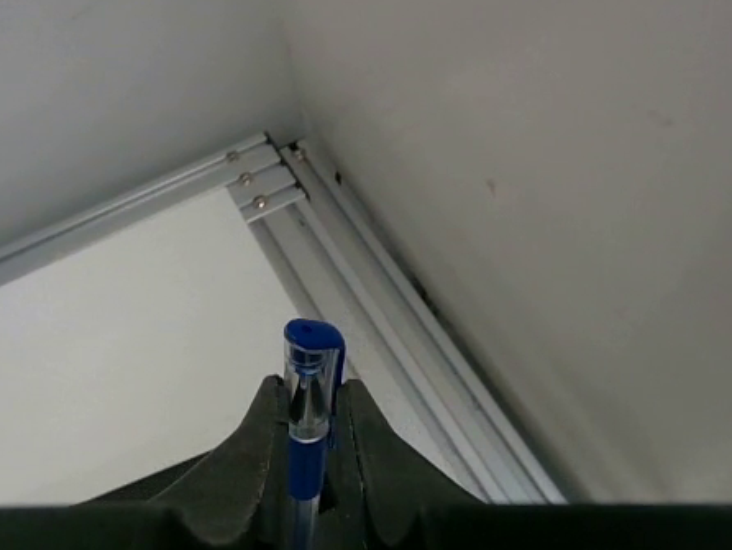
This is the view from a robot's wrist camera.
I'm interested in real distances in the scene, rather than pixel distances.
If I drew a straight line from point (301, 115) to point (532, 434), how long would it be? 0.336 m
What's the range from the camera to point (430, 261)? 0.457 m
Estimate how far from the lens point (475, 307) is. 0.422 m
Along the viewing direction, how far away is point (417, 153)? 0.389 m
Guess how far point (532, 434) is from the lens. 0.432 m
Which sits in front relative to the camera, point (637, 407) or point (301, 115)? point (637, 407)
Say the depth of point (480, 233). 0.363 m
